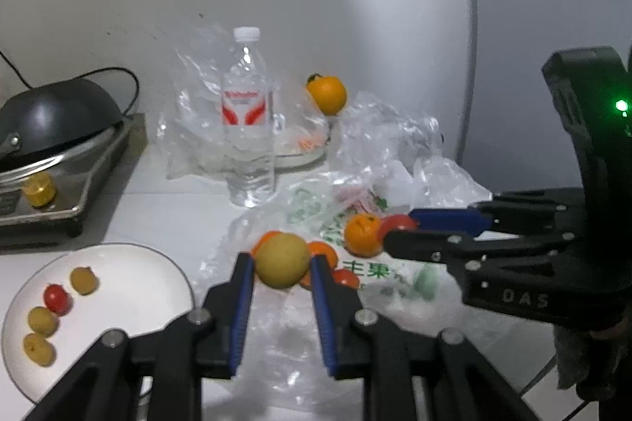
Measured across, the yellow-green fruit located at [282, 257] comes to two centimetres.
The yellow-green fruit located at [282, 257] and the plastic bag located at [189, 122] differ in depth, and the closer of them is the yellow-green fruit.
